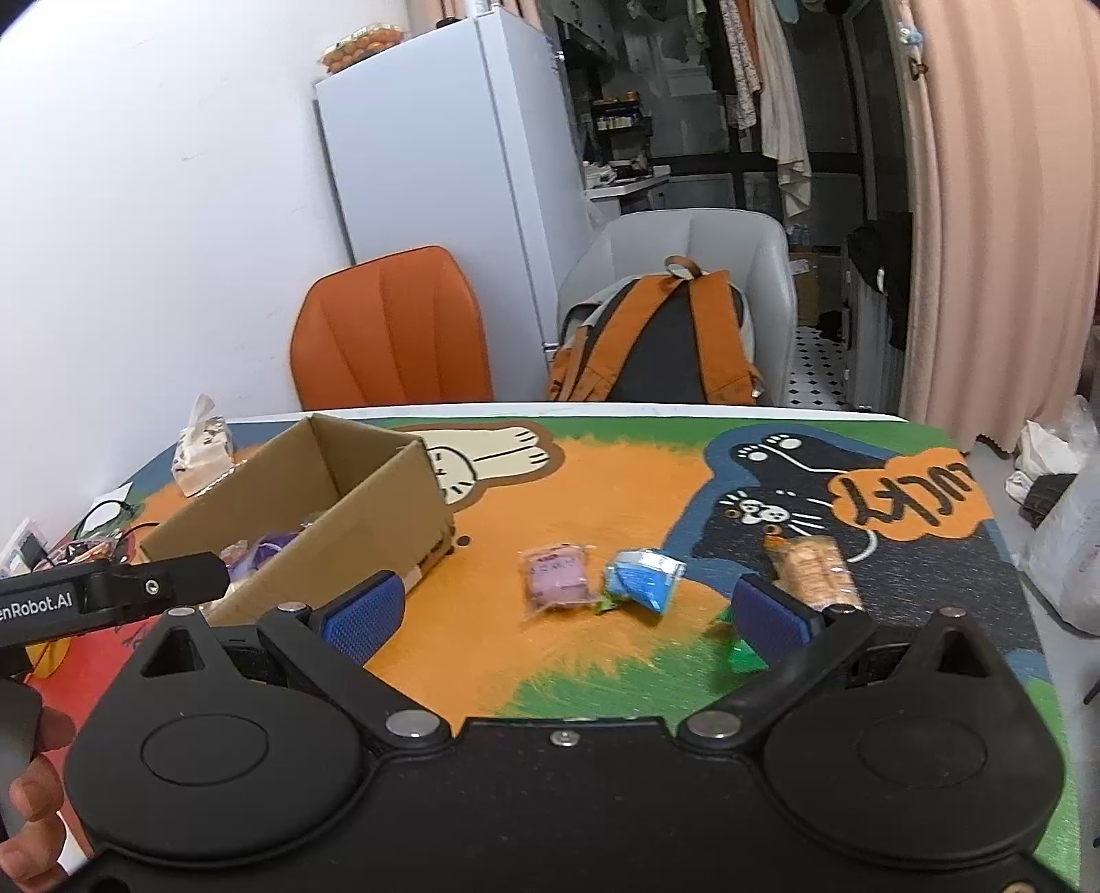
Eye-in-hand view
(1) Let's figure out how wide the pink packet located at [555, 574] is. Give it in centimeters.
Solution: Approx. 4.1 centimeters
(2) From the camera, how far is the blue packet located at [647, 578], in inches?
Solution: Approx. 12.1 inches
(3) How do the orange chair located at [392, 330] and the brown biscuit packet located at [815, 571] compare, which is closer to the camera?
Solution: The brown biscuit packet
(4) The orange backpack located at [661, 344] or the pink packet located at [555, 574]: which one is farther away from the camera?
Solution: The orange backpack
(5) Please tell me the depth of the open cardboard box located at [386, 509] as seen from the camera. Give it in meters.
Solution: Approx. 0.324 meters
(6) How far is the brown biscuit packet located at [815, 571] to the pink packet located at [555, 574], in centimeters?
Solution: Approx. 16.5 centimeters
